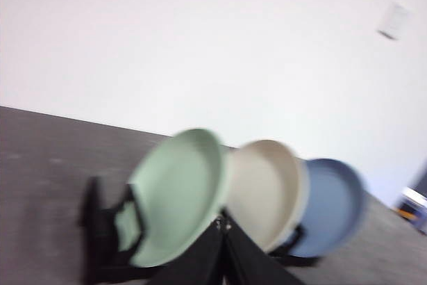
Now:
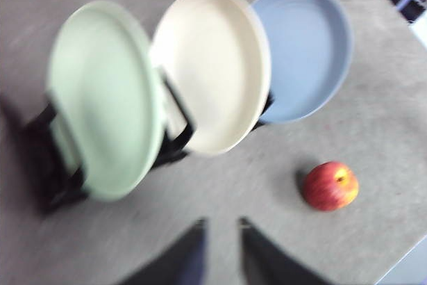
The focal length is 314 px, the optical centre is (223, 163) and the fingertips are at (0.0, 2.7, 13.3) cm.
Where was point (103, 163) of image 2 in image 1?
[155, 244]
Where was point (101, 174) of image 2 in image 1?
[149, 253]
